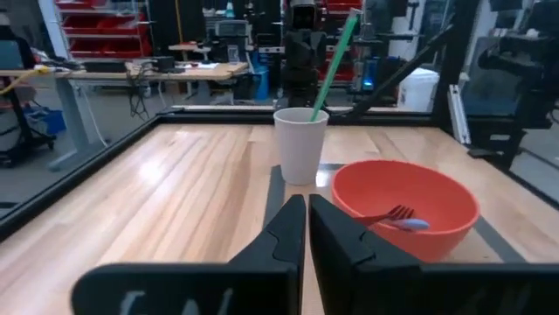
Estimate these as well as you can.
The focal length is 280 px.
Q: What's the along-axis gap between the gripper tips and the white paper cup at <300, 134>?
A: 30.3 centimeters.
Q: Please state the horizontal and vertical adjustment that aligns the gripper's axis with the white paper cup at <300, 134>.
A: 1.5 centimeters right; 5.0 centimeters down.
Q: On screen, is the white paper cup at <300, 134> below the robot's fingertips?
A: No.
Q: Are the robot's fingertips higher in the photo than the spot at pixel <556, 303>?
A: Yes.
